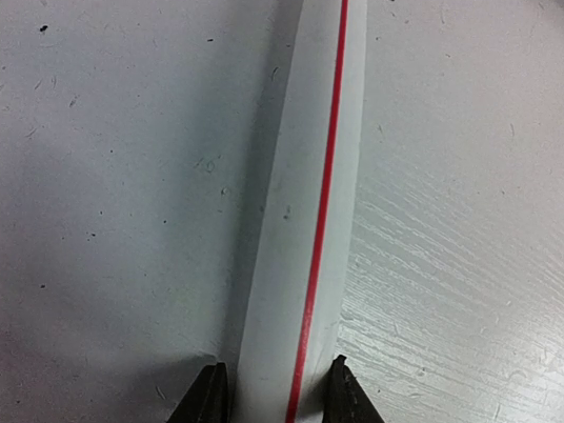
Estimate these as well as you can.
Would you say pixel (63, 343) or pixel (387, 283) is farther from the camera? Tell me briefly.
Pixel (387, 283).
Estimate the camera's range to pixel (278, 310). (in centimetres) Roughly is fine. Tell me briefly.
It's roughly 10 centimeters from the lens.
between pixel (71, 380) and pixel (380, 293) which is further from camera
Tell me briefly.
Pixel (380, 293) is deeper.
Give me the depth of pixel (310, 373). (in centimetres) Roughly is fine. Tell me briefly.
Roughly 10 centimeters.
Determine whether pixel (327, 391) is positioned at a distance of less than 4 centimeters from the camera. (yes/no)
no
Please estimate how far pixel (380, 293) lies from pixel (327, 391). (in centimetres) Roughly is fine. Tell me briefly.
That's roughly 4 centimeters.
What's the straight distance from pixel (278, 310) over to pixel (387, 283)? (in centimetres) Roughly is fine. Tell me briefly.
Estimated: 4 centimeters.
